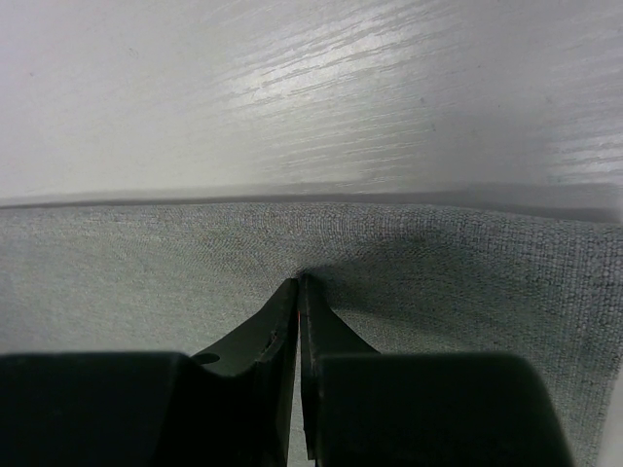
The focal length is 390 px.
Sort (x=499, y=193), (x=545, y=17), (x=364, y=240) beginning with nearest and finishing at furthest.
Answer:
(x=545, y=17)
(x=499, y=193)
(x=364, y=240)

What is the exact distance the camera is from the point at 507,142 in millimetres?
98

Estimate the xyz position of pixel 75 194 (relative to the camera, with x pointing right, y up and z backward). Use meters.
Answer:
(-0.114, 0.020, -0.183)

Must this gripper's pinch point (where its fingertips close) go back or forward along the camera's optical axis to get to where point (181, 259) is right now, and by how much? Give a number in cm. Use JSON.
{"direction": "forward", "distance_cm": 2.1}

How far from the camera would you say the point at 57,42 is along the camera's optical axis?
0.468 feet

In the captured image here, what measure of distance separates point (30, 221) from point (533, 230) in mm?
240

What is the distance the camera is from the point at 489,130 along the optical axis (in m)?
0.10

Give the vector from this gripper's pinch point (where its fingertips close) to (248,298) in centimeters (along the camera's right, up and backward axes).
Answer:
(-2.2, -0.7, -1.5)

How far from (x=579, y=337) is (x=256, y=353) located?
0.306ft

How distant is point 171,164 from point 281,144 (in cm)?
5.1

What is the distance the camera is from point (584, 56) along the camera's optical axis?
0.08 meters

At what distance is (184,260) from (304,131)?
8.6 cm

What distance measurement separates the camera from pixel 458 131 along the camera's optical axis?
0.10 meters

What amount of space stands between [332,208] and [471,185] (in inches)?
1.70

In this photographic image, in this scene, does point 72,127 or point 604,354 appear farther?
point 72,127

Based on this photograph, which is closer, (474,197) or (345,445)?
(345,445)

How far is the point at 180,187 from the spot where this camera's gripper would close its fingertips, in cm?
6.1

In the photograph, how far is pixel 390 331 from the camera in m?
0.14

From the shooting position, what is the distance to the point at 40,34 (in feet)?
0.47

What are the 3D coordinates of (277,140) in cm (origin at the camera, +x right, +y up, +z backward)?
(-1.2, 3.1, -12.5)

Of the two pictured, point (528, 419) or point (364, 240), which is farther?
point (364, 240)

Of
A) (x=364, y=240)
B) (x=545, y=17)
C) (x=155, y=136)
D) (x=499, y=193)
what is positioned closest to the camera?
(x=545, y=17)

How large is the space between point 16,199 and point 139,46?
0.451ft

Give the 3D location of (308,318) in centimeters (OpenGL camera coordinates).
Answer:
(-0.1, -2.2, -10.1)

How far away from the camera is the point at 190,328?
0.20 meters

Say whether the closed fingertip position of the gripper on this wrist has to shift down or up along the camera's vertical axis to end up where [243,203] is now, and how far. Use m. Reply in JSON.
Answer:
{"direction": "up", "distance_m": 0.031}

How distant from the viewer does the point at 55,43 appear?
0.14m
